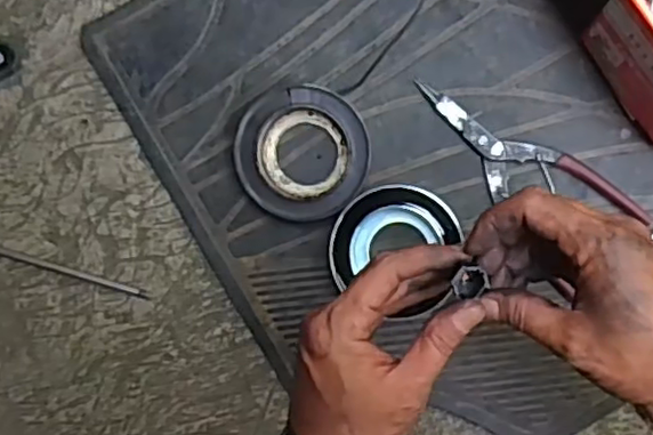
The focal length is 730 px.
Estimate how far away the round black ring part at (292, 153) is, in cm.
52.3
